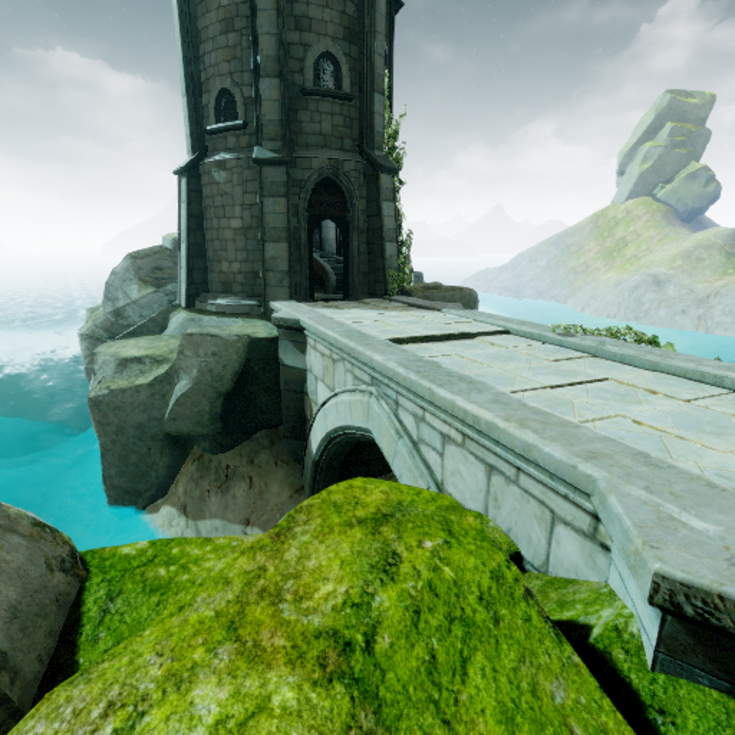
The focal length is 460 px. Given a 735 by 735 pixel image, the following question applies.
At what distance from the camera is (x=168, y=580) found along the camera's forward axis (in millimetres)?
3365

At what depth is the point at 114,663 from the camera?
2.13 metres

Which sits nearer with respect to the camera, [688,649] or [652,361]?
[688,649]

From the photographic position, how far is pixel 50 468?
1814cm

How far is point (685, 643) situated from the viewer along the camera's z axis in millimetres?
2393

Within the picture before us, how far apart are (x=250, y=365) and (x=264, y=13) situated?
901cm

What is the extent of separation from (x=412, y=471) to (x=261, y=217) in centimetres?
956

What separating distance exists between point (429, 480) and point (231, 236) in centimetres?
1090

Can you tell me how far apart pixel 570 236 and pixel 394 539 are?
230ft

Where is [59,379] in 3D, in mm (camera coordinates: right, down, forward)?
(-36742, 1507, 53638)

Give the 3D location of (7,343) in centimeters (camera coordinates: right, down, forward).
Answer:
(-5796, -374, 7233)

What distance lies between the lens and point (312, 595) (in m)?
2.35

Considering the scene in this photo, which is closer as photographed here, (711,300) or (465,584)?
(465,584)

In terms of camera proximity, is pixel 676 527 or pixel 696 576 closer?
pixel 696 576

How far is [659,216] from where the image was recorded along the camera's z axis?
2239 inches

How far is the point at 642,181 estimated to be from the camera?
61147mm

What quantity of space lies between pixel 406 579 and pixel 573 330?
6732 millimetres

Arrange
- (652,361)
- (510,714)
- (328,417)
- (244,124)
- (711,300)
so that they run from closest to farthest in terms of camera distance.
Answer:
(510,714), (652,361), (328,417), (244,124), (711,300)

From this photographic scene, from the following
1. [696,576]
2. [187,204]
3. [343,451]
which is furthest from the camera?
[187,204]

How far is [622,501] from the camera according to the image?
2848 millimetres

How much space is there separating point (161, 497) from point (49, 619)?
953 cm

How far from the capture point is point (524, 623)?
2.35 m

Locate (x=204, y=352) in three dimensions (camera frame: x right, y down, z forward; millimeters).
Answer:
(-3902, -348, 10858)
